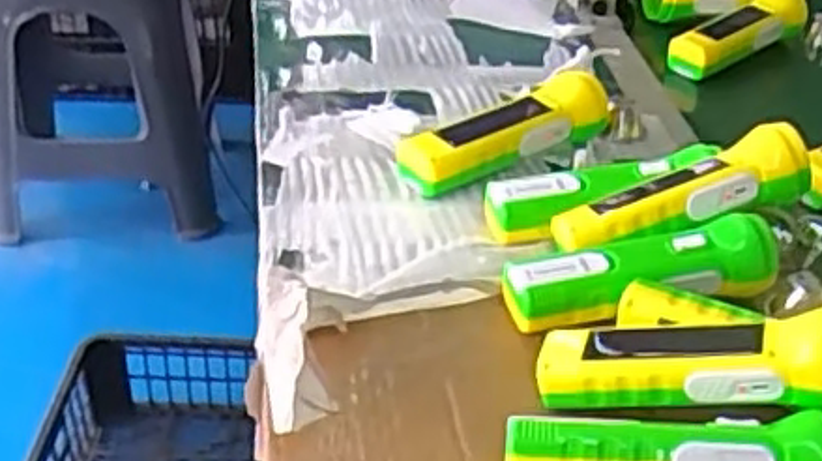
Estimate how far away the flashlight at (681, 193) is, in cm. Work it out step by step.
Opposite edges: (551, 222), (811, 161)
True size ≈ 16.0 cm
Size in the image = √((811 − 551)² + (222 − 161)²) = 267 px
Focal length ≈ 1080 px
Distance from the camera = focal length × true size ÷ size in the image = 1080 × 16.0 ÷ 267 = 64.7 cm
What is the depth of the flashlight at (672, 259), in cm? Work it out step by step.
Opposite edges: (507, 308), (780, 246)
True size ≈ 16.0 cm
Size in the image = √((780 − 507)² + (308 − 246)²) = 280 px
Distance from the camera = focal length × true size ÷ size in the image = 1080 × 16.0 ÷ 280 = 61.7 cm
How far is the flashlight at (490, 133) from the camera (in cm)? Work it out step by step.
Opposite edges: (404, 177), (606, 90)
True size ≈ 15.6 cm
Size in the image = √((606 − 404)² + (177 − 90)²) = 220 px
Distance from the camera = focal length × true size ÷ size in the image = 1080 × 15.6 ÷ 220 = 76.6 cm
